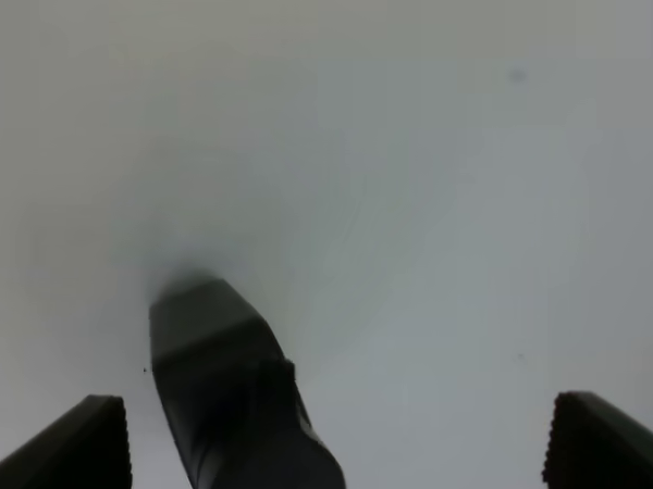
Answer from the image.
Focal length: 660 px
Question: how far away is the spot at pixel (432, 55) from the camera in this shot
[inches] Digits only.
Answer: 11.3

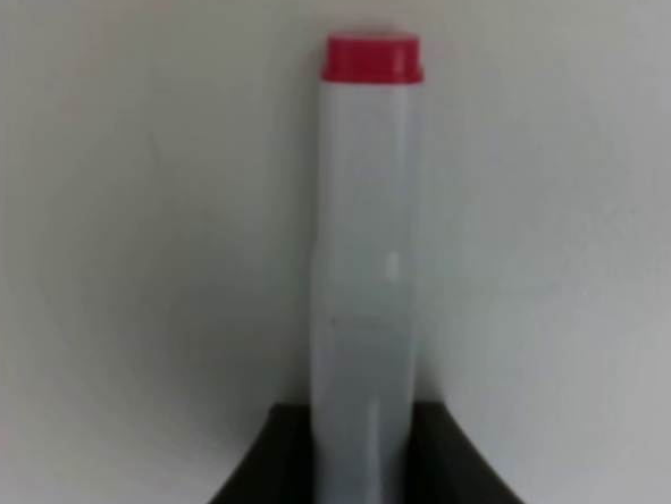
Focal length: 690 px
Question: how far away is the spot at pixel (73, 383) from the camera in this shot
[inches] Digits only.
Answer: 4.1

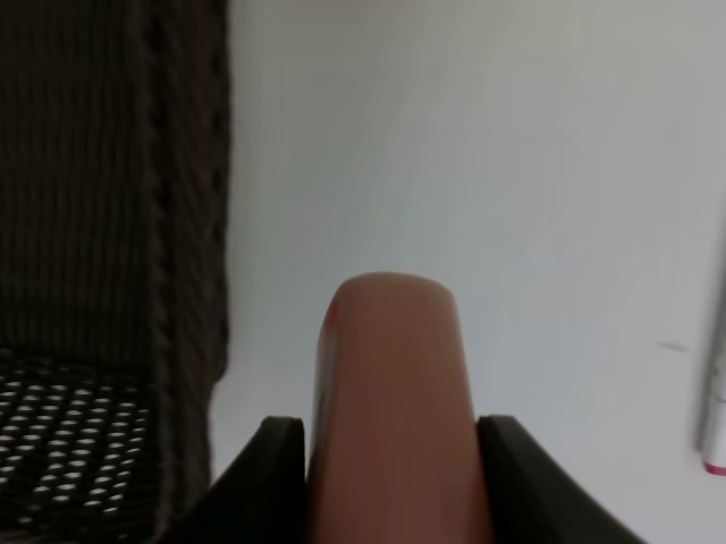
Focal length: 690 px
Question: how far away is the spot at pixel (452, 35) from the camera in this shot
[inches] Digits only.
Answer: 9.5

